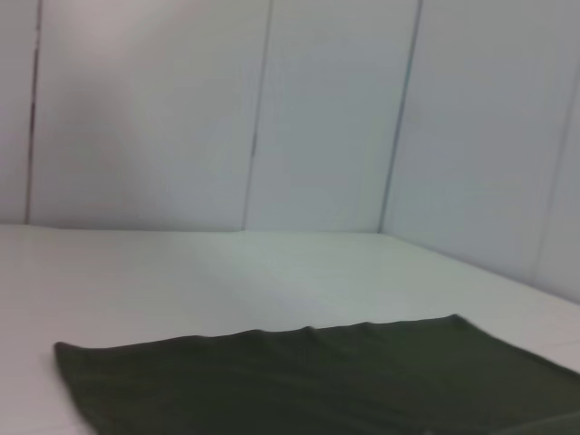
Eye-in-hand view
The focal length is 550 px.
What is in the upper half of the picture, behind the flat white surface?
Pale upright panels
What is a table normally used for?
It is normally used as a flat surface to put things on or work at.
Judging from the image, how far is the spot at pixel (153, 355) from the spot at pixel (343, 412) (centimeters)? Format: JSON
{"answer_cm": 18}
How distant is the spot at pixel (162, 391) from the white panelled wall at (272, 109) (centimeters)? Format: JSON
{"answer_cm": 69}
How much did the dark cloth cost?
I can't tell the price of the cloth from the photo.
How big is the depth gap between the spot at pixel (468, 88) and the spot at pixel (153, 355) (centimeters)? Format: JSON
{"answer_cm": 60}
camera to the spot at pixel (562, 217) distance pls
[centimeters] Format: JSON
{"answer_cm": 97}
